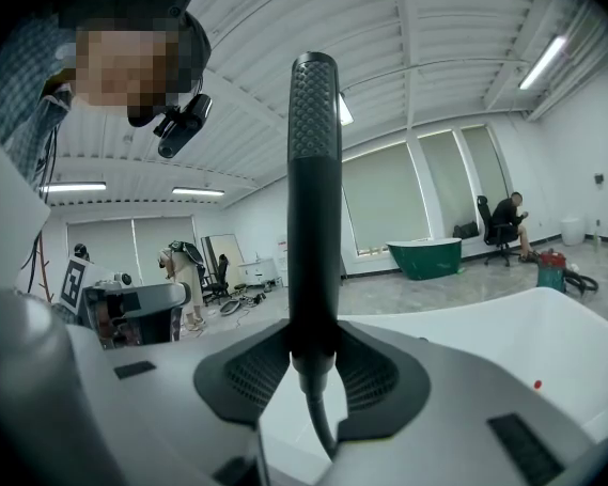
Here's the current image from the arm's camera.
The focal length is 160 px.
**Question:** Of the spot at (278,123) and the spot at (446,331), which sits deeper in the scene? Reply in plain English.
**Answer:** That would be the spot at (278,123).

**Question:** Which sits closer to the camera, the spot at (351,151) or the spot at (196,333), in this frame? Reply in plain English.
**Answer:** Closer: the spot at (196,333)

**Question:** camera to the spot at (433,140) distance pls
Reply in plain English.
**Answer:** The spot at (433,140) sits about 2.68 meters away.

**Question:** How much distance lies between the spot at (196,333) and the spot at (433,140), point to point? Reply in plain English.
**Answer:** Roughly 6.29 meters.

**Question:** How far into the scene is the spot at (367,138), counting from the camera? Reply in plain English.
**Answer:** Looks like 3.22 meters.

**Question:** How far is the spot at (351,151) located from the spot at (367,138)? Reply in plain English.
**Answer:** Best guess: 0.55 meters.

**Question:** Find the distance between the spot at (246,165) and the spot at (278,123). Reply in plain English.
**Answer:** Roughly 1.72 meters.

**Question:** Say the depth of the spot at (246,165). Reply in plain English.
**Answer:** I'd say 3.74 meters.

